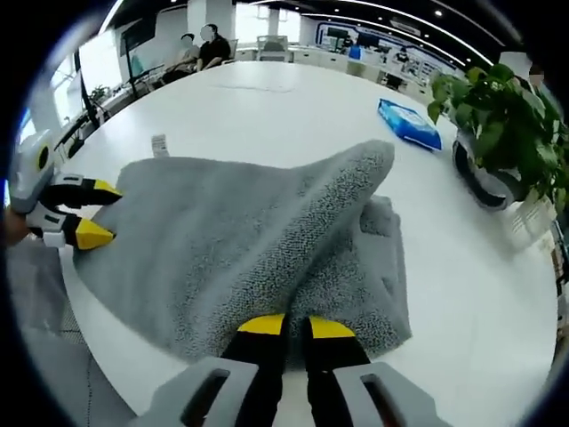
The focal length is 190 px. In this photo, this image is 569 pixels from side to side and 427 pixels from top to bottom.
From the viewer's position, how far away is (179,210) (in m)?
0.15

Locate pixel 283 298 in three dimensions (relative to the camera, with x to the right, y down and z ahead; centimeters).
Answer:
(-0.5, 3.7, 9.5)

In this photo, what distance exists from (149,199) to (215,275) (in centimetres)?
11.8

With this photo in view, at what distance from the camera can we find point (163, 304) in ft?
0.35

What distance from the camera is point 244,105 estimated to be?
31.8 cm

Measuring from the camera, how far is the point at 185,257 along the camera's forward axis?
125 millimetres

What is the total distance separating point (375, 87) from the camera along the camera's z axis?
1.886 feet

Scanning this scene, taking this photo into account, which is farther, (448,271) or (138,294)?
(448,271)

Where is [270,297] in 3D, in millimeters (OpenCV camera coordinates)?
(-12, 36, 93)

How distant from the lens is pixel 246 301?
9.4 cm

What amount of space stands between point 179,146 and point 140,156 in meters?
0.08

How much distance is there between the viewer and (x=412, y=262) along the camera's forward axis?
15.4 centimetres

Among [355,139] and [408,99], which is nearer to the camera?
[355,139]

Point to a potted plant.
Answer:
(498, 124)

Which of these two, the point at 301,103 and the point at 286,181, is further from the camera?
the point at 301,103

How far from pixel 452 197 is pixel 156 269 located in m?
0.39

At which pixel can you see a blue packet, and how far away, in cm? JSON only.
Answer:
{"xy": [409, 124], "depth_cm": 27.2}

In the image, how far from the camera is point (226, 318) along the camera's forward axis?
9.3 cm

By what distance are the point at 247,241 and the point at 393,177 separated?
206 millimetres
